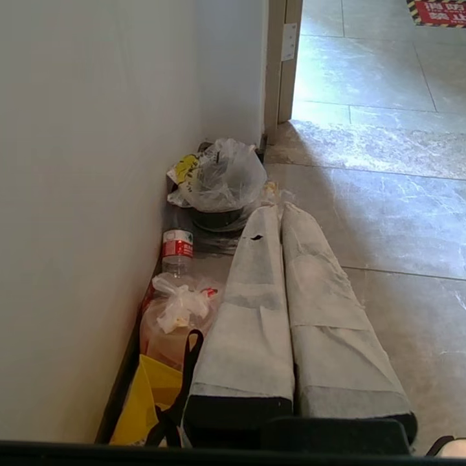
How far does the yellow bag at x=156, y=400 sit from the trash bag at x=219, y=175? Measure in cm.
50.7
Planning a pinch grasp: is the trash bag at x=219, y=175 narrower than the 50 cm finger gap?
yep
